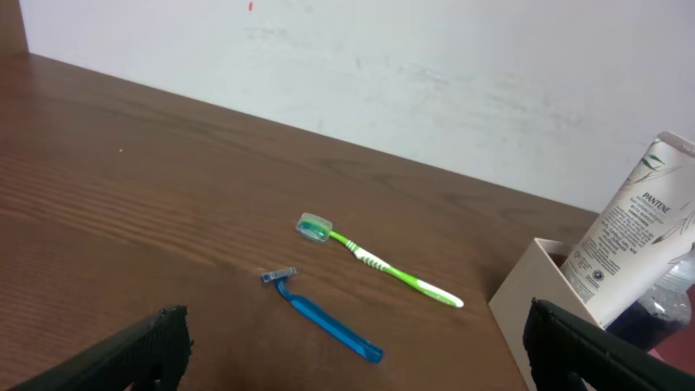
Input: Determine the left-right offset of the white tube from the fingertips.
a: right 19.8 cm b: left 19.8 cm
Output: a
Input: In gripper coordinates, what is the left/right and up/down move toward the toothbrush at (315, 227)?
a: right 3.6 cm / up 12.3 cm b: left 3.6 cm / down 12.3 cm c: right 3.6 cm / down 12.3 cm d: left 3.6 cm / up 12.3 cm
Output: b
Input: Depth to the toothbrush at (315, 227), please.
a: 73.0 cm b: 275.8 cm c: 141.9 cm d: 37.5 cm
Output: d
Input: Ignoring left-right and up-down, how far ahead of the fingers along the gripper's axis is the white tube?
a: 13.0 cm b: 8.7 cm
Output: a
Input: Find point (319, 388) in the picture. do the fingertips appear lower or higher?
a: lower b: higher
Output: b
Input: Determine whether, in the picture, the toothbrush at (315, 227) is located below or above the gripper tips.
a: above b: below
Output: a
